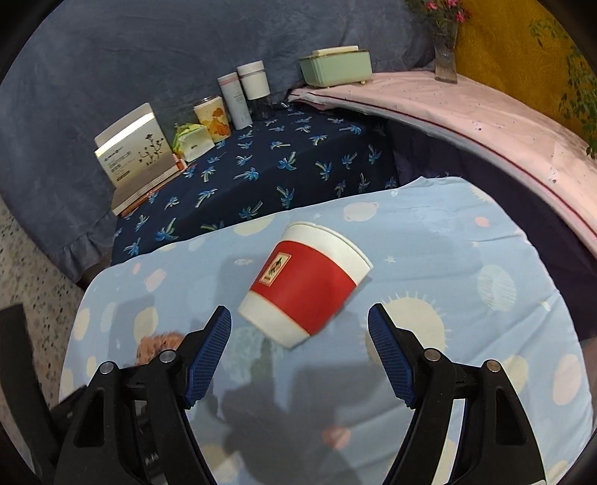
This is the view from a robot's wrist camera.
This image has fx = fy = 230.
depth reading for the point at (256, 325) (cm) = 14.5
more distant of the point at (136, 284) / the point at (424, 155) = point at (424, 155)
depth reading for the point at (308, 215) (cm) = 25.3
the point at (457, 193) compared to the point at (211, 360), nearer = point at (211, 360)
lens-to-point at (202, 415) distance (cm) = 13.5
